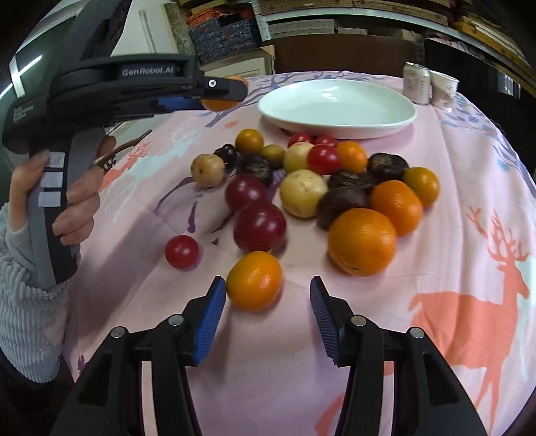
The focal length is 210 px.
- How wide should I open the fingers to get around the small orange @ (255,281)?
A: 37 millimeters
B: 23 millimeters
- A: 37 millimeters
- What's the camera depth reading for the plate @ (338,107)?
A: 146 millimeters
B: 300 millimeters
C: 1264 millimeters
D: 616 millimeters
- B: 300 millimeters
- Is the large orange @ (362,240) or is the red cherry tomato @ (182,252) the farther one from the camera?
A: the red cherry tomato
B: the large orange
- A: the red cherry tomato
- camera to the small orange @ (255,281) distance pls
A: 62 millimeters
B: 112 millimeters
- B: 112 millimeters
